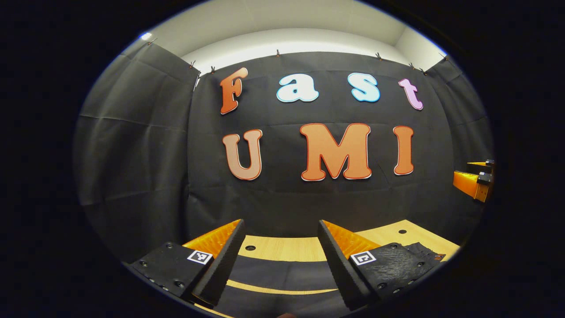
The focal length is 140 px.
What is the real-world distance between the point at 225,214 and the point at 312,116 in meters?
0.862

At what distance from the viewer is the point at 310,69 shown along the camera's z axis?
0.678 metres

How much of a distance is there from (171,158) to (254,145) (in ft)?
2.058

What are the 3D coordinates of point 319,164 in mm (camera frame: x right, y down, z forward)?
(182, 14, 679)

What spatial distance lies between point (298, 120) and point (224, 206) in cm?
74.6

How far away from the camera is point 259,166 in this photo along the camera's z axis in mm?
747

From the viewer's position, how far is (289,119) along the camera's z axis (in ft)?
2.333

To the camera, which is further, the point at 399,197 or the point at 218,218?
the point at 218,218

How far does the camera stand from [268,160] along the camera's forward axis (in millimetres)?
741

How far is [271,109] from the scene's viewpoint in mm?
733

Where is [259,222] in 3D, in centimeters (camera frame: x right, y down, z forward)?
(-13.5, 41.3, 76.1)

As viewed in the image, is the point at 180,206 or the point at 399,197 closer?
the point at 399,197

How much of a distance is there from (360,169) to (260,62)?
0.991 meters

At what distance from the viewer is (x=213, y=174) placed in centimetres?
84.2

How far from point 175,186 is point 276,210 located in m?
0.731

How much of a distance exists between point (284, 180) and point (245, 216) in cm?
36.7

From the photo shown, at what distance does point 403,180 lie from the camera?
21.00 inches

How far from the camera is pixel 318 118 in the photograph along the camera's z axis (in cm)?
68.1

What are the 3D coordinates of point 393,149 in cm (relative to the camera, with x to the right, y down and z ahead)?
(56.9, -6.7, 56.3)

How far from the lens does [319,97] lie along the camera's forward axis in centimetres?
68.0
